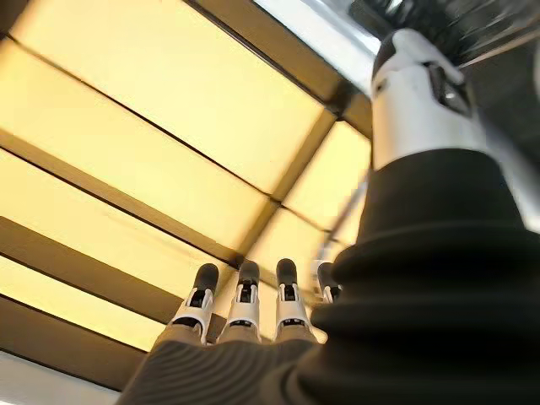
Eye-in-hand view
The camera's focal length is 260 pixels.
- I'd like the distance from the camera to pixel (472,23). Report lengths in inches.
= 16.2
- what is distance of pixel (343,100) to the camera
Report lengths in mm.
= 557
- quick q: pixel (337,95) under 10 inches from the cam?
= no
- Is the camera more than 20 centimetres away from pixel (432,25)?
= yes
